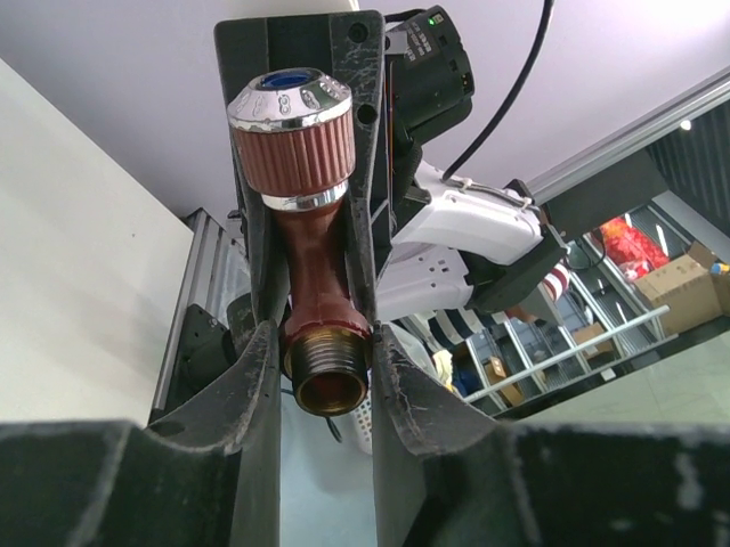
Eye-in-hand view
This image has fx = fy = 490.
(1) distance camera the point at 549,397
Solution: It's 4.11m away.
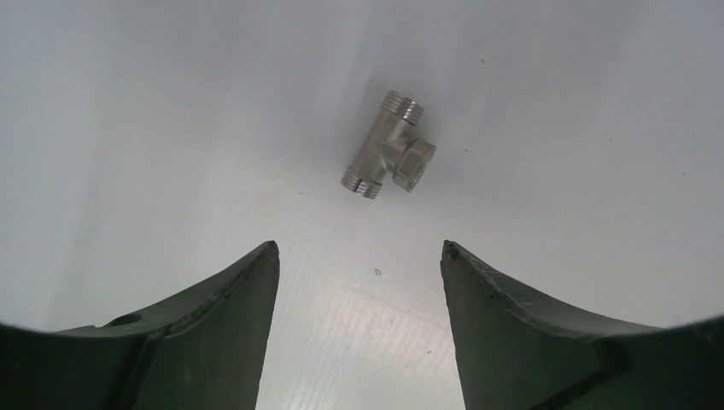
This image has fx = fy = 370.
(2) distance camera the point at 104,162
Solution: It's 0.21m away.
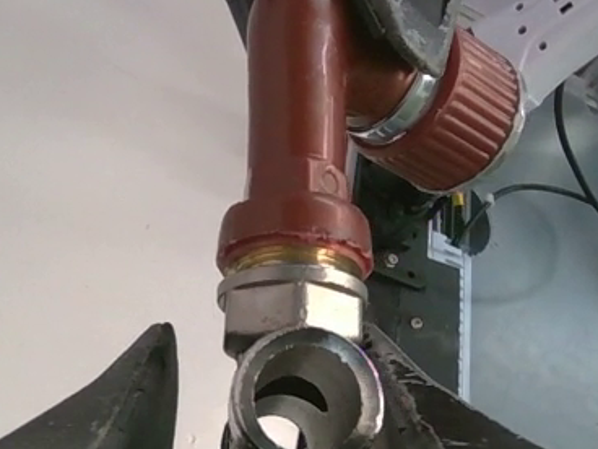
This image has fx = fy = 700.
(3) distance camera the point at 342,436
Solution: It's 0.10m away.
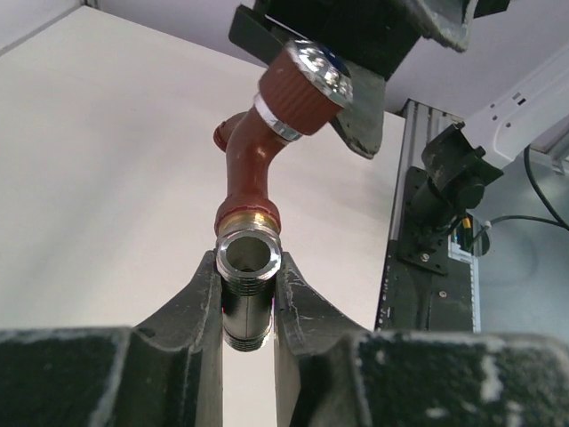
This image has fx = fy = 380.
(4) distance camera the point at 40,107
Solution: It's 0.57m away.
